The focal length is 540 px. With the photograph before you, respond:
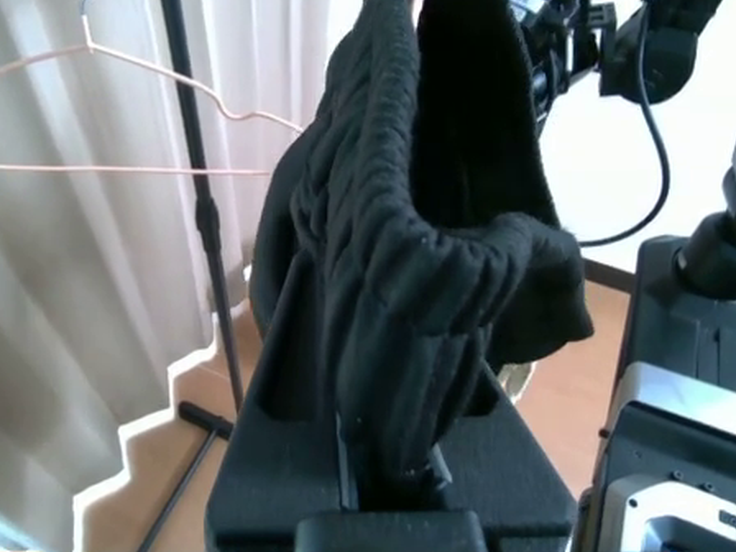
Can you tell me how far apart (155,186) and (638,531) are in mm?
925

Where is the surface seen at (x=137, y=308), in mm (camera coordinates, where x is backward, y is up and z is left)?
(-1096, -68, 494)

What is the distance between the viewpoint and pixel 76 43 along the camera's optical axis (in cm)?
72.3

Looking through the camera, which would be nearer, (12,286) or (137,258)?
(12,286)

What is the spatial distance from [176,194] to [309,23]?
0.670 meters

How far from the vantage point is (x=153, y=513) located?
121.1cm

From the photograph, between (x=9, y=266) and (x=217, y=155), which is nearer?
(x=9, y=266)

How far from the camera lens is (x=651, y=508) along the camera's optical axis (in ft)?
1.656

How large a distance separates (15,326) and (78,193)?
22.5 cm

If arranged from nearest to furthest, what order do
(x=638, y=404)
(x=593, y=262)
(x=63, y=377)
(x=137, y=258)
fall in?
(x=638, y=404)
(x=63, y=377)
(x=137, y=258)
(x=593, y=262)

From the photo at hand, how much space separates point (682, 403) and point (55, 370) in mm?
935

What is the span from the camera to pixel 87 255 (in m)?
0.868

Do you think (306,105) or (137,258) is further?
(306,105)

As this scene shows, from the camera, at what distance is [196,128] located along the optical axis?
638mm

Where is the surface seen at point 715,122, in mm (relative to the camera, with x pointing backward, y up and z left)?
(-1430, 386, -866)

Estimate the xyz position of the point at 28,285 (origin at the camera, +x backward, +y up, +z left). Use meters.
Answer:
(-0.827, -0.015, 0.559)

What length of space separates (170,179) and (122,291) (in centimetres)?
23.8

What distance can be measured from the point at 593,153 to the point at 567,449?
0.812 metres

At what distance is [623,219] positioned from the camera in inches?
66.03

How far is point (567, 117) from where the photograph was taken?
4.988ft

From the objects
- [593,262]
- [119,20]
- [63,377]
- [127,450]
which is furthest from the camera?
[593,262]

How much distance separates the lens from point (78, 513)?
117.5cm

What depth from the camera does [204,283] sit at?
136.5 centimetres
